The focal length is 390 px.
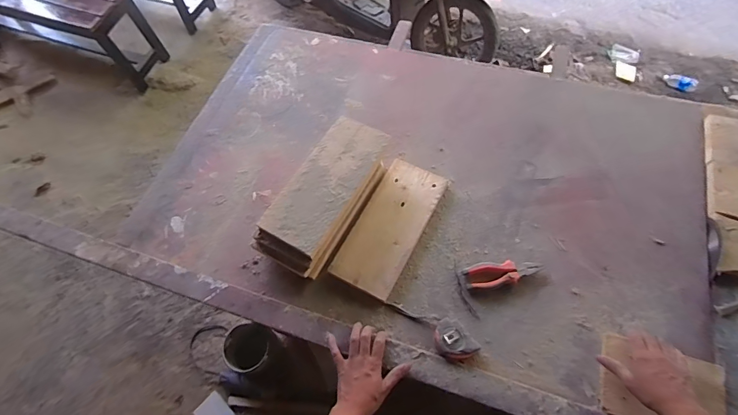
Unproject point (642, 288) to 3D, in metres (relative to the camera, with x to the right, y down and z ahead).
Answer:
(0.556, 0.166, 0.796)

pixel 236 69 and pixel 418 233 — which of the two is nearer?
pixel 418 233

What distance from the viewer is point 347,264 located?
2.801ft

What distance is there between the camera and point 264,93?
1.13 m

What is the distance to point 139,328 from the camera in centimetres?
176.8

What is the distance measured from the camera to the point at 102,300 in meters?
1.89

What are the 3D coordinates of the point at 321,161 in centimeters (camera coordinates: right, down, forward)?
(-10.4, -10.1, 86.4)

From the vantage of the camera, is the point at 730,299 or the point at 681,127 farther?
the point at 681,127

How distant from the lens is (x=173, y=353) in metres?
1.70

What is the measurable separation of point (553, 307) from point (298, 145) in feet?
2.34

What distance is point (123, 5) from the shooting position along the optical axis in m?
2.22

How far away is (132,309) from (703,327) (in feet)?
6.63

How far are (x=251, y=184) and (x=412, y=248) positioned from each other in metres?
0.44

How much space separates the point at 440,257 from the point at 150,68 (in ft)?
7.91

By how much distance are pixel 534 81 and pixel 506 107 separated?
12.3 cm

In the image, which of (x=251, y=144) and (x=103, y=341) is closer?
(x=251, y=144)

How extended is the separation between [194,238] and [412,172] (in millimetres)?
542

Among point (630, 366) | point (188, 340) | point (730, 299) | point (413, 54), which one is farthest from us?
point (188, 340)

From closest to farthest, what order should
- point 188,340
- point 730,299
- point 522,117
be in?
point 730,299 → point 522,117 → point 188,340

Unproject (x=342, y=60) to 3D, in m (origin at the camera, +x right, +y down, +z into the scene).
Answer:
(-0.078, -0.440, 1.168)

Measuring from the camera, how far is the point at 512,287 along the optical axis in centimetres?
80.1

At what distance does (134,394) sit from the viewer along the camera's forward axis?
5.380ft

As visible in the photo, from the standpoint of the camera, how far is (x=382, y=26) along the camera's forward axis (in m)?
2.32
